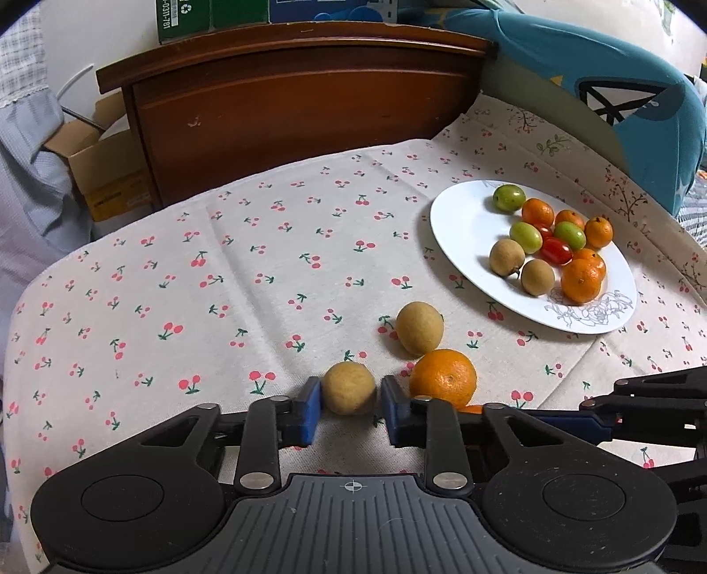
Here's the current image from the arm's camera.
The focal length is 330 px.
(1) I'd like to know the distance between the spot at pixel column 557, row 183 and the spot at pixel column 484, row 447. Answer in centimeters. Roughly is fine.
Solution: About 36 centimeters.
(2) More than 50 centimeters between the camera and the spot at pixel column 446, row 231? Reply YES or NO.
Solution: NO
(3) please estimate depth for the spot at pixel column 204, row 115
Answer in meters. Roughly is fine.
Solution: Its depth is about 0.29 meters.
